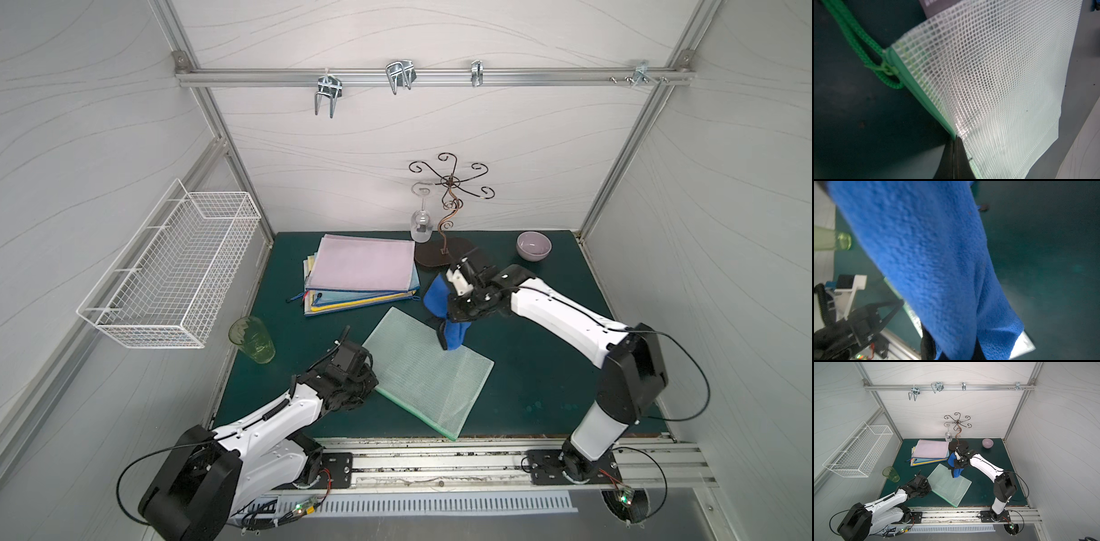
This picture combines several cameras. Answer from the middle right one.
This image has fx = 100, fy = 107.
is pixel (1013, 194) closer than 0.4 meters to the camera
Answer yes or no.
yes
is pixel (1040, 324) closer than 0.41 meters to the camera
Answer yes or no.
yes
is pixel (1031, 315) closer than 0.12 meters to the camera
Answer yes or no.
no
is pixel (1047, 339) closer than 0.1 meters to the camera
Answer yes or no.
no
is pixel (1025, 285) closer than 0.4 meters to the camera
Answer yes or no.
yes
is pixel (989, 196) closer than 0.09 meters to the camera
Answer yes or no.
no
